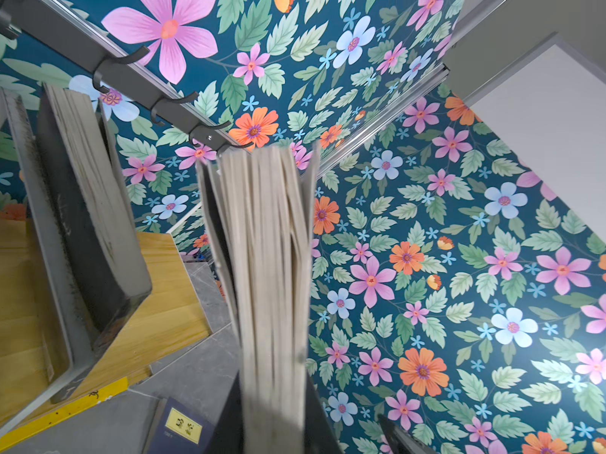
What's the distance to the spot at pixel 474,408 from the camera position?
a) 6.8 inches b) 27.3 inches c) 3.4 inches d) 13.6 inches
b)

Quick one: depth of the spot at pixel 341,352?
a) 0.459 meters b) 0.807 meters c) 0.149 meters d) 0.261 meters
b)

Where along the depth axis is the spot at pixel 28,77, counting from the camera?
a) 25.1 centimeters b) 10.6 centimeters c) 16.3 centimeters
a)

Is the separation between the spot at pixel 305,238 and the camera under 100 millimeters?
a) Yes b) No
a)

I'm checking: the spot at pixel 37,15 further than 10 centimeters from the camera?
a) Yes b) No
a)

